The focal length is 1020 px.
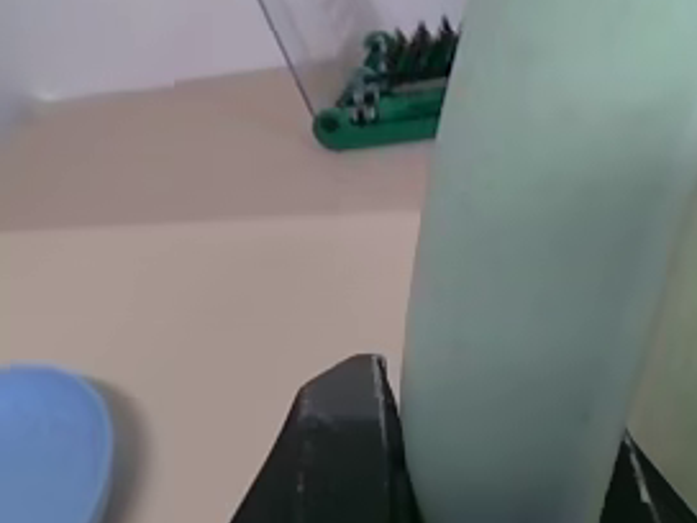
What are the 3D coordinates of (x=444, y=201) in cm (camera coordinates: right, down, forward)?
(0.6, -0.4, 6.6)

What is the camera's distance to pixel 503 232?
0.062m

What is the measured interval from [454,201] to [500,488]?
0.018 m

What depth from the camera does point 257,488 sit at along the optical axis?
6.8 centimetres

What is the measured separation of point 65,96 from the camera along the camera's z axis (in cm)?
84.7

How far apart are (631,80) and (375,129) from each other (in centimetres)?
53.9

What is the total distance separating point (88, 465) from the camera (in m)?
0.425

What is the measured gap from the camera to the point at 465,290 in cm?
6.3

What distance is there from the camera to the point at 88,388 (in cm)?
45.1

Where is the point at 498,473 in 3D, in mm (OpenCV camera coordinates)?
(9, 13, 61)

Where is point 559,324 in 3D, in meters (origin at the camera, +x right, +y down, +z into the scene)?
(0.012, 0.004, 0.059)

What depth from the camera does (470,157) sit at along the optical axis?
6.5 centimetres

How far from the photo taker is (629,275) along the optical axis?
0.058 meters

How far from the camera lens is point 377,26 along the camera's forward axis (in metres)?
0.689
